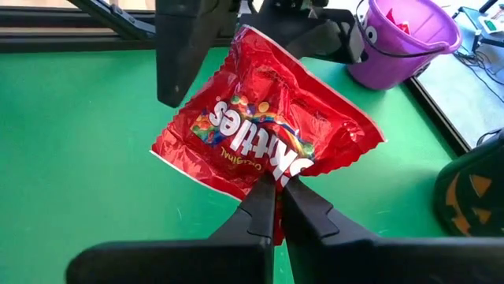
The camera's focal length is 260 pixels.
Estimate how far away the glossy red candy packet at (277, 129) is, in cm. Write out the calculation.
True span ≈ 6.5 cm
Edge pixels: (228, 194), (317, 78)
Span in pixels = √((317 - 228)² + (194 - 78)²) = 146 px
Depth = focal length × true span / span in pixels = 260 × 6.5 / 146 = 11.6 cm
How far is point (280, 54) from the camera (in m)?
0.112
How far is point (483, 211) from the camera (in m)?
0.312
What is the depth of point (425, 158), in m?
0.444
